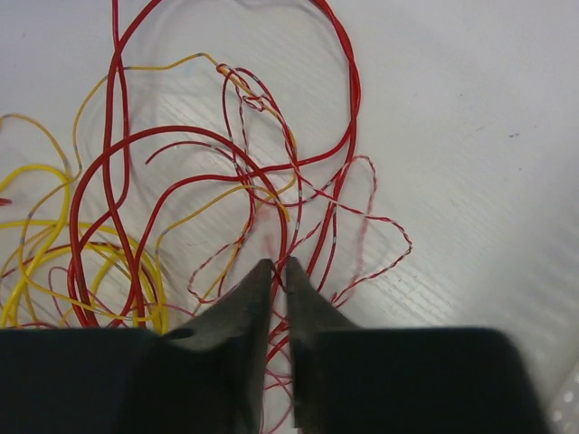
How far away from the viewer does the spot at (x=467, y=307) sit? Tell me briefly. Maybe 7.5 in.
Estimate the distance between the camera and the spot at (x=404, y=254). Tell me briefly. That's 7.7 in.
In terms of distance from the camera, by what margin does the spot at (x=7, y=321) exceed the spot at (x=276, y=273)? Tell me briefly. The spot at (x=7, y=321) is 3.2 in farther back.
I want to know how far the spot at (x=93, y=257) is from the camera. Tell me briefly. 8.1 in from the camera.
